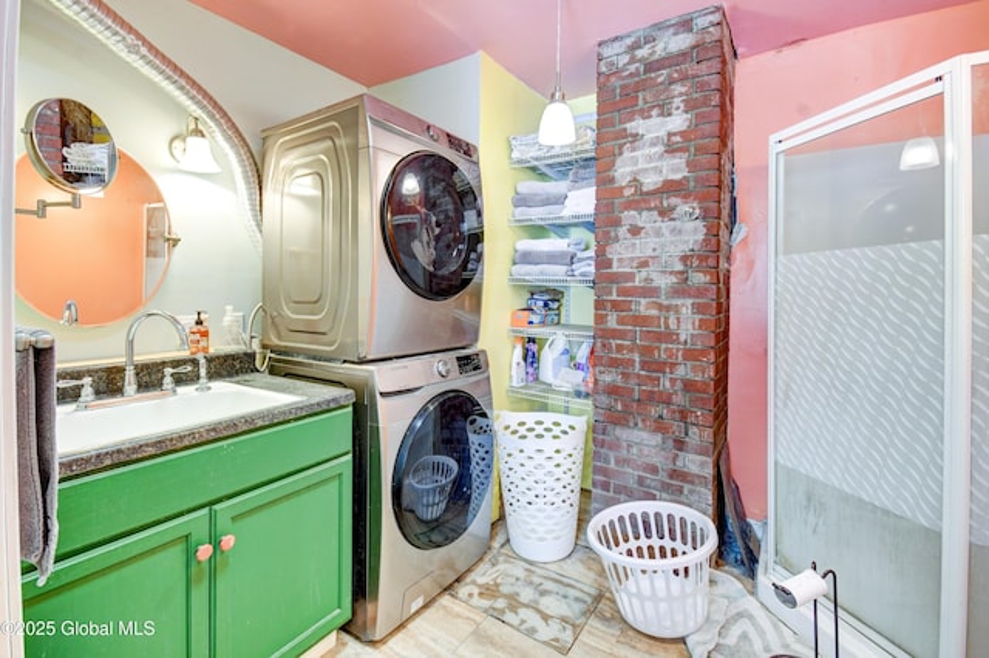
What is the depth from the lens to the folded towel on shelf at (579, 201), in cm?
233.4
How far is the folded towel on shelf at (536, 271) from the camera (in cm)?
244.7
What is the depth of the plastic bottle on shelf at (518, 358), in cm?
256.2
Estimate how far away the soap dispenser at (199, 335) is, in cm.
178.4
